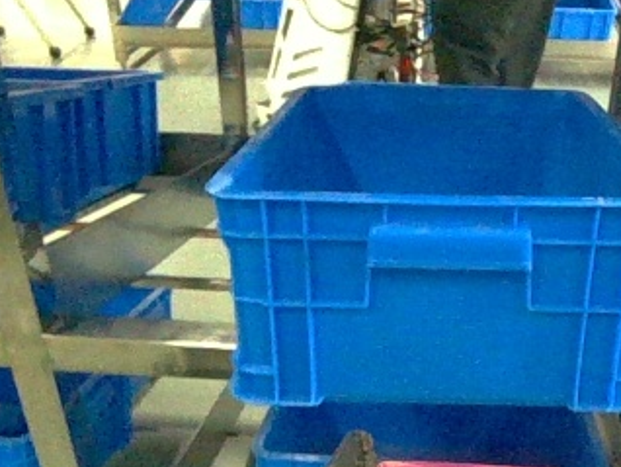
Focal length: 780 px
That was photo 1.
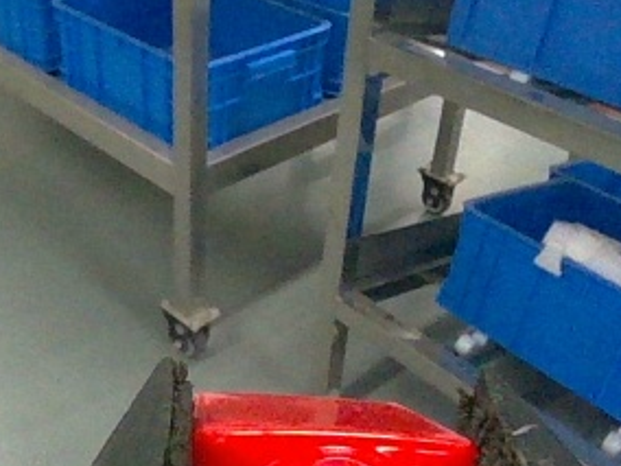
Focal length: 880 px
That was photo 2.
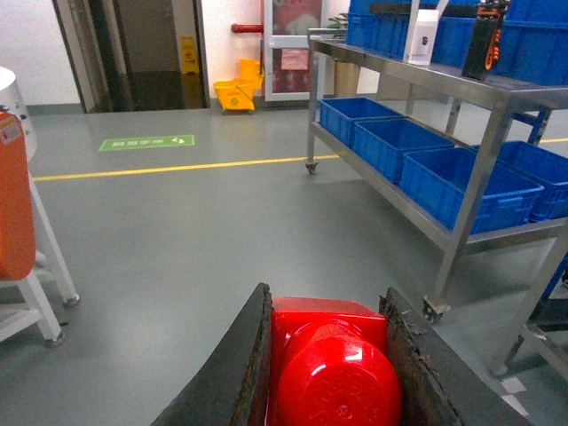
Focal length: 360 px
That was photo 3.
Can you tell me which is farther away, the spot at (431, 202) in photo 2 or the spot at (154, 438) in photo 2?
The spot at (431, 202) in photo 2, it's more distant.
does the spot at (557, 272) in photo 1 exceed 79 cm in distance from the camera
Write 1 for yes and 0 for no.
0
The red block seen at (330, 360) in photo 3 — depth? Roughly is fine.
The depth is 7 cm.
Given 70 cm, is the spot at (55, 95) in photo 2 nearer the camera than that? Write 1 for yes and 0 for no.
0
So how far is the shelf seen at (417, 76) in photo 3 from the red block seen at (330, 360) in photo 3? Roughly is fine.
~144 cm
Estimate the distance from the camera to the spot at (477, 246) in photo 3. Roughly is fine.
Roughly 125 cm from the viewpoint.
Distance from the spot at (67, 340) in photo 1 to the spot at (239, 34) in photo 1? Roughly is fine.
Approximately 73 cm.
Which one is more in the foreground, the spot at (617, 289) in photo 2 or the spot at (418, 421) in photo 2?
It looks like the spot at (418, 421) in photo 2 is nearer.
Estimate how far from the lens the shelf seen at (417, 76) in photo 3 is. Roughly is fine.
Roughly 131 cm from the viewpoint.
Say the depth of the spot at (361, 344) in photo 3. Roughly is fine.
The depth is 7 cm.
